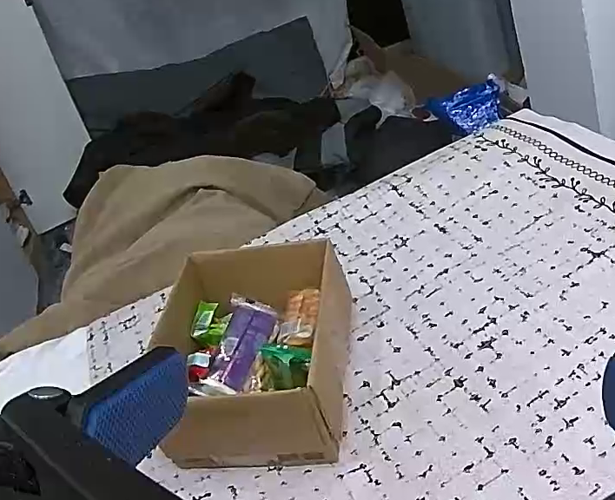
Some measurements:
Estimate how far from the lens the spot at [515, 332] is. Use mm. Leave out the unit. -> 558
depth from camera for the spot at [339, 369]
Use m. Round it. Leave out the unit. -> 0.56
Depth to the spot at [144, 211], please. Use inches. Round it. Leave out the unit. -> 45
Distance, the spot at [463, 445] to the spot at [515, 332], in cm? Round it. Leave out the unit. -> 12
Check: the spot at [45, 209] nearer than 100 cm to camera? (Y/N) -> N
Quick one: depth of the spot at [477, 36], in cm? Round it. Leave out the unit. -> 160
